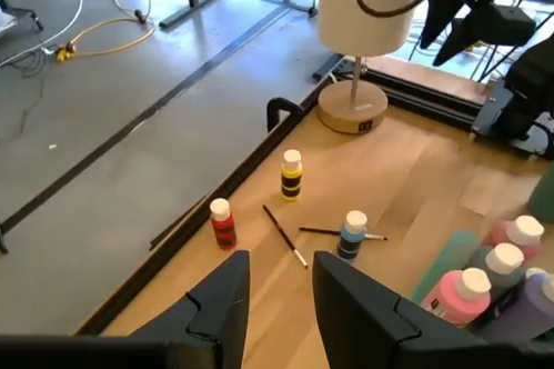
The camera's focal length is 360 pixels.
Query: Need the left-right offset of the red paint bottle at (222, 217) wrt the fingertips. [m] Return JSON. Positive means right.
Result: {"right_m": -0.046}
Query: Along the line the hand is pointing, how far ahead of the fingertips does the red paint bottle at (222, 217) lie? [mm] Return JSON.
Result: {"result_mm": 386}
